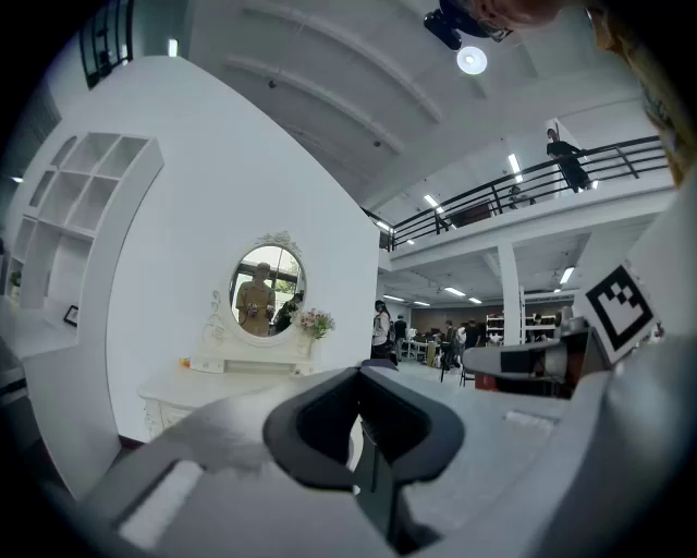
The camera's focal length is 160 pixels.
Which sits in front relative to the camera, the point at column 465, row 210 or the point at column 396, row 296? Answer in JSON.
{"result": "point at column 465, row 210"}
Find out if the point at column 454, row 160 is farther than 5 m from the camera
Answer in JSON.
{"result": false}
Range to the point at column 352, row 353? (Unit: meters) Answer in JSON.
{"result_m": 1.2}
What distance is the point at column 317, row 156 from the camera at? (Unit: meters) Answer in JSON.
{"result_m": 4.1}
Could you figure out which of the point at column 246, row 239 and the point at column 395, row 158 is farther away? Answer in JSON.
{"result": "point at column 395, row 158"}
